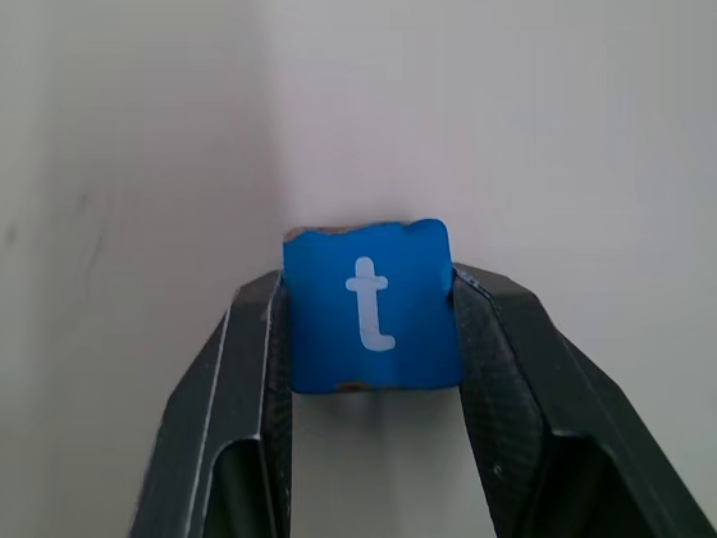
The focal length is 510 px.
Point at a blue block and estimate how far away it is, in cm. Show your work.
Pixel: (371, 314)
Endpoints: (365, 226), (377, 389)
Apparent size = √((377 − 365)² + (389 − 226)²) = 163 px
Actual size ≈ 3.1 cm
Depth = focal length × actual size / apparent size = 510 × 3.1 / 163 = 9.7 cm
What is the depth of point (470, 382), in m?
0.087
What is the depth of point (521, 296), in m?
0.077
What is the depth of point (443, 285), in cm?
9.6
